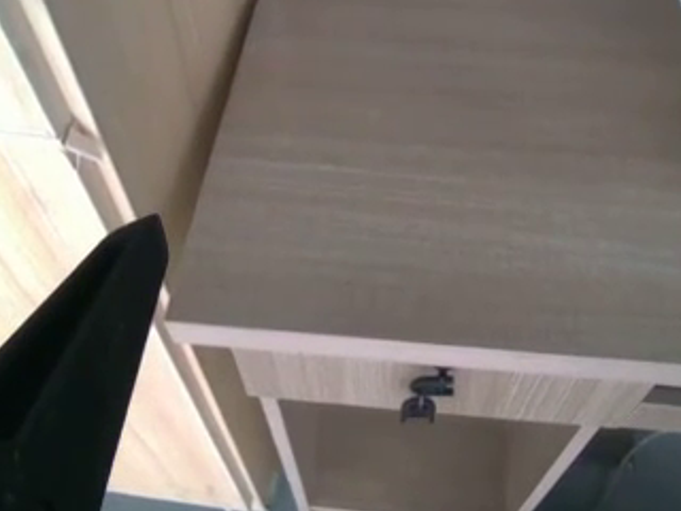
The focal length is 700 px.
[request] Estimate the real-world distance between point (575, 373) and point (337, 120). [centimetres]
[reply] 23.6 centimeters
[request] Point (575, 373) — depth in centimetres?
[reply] 40.7 centimeters
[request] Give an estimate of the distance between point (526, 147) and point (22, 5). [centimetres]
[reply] 32.4 centimeters
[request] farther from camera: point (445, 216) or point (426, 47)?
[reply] point (426, 47)
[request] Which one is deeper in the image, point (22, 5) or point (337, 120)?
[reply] point (337, 120)
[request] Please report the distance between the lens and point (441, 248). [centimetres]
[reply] 44.0 centimeters
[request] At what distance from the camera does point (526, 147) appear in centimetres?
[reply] 48.8 centimeters
